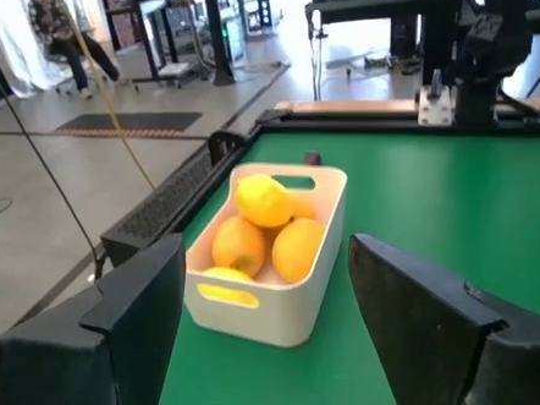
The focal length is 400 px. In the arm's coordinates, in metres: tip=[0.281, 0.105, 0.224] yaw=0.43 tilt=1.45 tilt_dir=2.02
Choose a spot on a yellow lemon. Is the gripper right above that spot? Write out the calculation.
Yellow lemon: at (264, 202)
Going straight down, the gripper lands: below the image
Error right in the image ≈ -0.003 m
Error up in the image ≈ 0.267 m
Image right, in the arm's axes = (cos(yaw), sin(yaw)) = (cos(0.43), sin(0.43)) = (0.909, 0.417)
Image up, in the arm's axes = (-sin(yaw), cos(yaw)) = (-0.417, 0.909)
Move = error right × image right + error up × image up = -0.003 × (0.909, 0.417) + 0.267 × (-0.417, 0.909) = (-0.114, 0.241) m
New position = tip + move = (0.281, 0.105) + (-0.114, 0.241) = (0.167, 0.346) m
Distance to move = √((-0.114)² + 0.241²) = 0.267 m
Lined up (within 0.02 m)? 0.267 ≥ 0.02, so no
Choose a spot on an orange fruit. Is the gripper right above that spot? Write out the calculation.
Orange fruit: at (240, 240)
Going straight down, the gripper lands: below the image
Error right in the image ≈ -0.033 m
Error up in the image ≈ 0.252 m
Image right, in the arm's axes = (cos(yaw), sin(yaw)) = (cos(0.43), sin(0.43)) = (0.909, 0.417)
Image up, in the arm's axes = (-sin(yaw), cos(yaw)) = (-0.417, 0.909)
Move = error right × image right + error up × image up = -0.033 × (0.909, 0.417) + 0.252 × (-0.417, 0.909) = (-0.135, 0.215) m
New position = tip + move = (0.281, 0.105) + (-0.135, 0.215) = (0.146, 0.320) m
Distance to move = √((-0.135)² + 0.215²) = 0.254 m
Lined up (within 0.02 m)? 0.254 ≥ 0.02, so no
